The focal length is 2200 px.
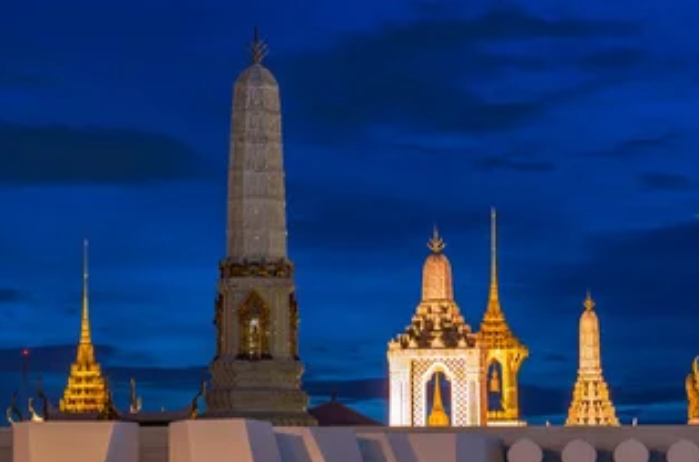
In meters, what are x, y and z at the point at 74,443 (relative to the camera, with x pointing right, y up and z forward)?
(-2.51, -1.93, 19.96)

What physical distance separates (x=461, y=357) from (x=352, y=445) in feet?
150

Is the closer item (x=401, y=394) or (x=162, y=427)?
(x=162, y=427)

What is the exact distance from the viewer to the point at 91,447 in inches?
786

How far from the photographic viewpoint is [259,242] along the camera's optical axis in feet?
135

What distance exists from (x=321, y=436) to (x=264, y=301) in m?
20.8

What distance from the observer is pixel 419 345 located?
6614cm

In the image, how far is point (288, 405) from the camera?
135 feet

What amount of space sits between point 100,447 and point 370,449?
2681 millimetres

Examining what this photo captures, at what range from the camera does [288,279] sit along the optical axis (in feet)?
136

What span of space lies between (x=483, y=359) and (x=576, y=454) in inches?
1882

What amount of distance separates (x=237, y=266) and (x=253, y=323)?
115 centimetres

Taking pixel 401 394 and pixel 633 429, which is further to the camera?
pixel 401 394

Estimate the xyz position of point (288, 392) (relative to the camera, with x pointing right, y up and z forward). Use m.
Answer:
(-1.14, -3.03, 41.33)

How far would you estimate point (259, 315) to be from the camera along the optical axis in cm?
4148

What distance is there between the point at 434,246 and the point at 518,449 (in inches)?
1959

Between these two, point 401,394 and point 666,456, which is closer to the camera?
point 666,456

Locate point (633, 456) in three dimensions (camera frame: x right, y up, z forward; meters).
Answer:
(2.68, -2.13, 20.92)

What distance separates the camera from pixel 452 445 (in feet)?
68.5

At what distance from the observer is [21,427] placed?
1994cm

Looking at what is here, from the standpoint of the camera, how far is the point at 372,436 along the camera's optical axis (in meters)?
21.1
